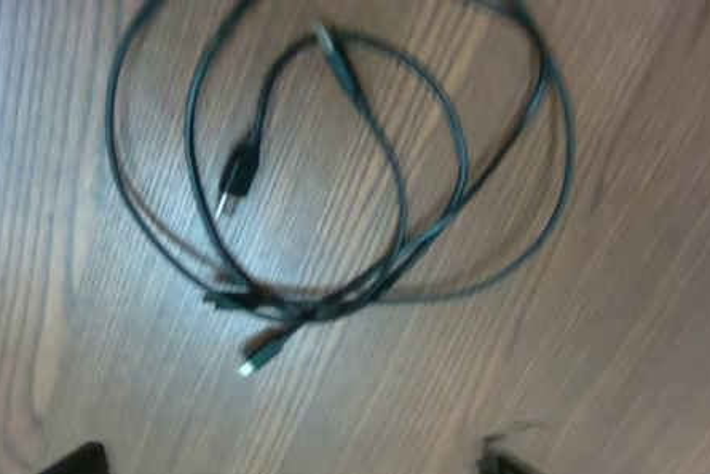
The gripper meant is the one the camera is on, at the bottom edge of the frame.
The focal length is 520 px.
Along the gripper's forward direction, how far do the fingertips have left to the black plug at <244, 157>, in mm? about 215 millimeters
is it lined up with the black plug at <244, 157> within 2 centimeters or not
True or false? false
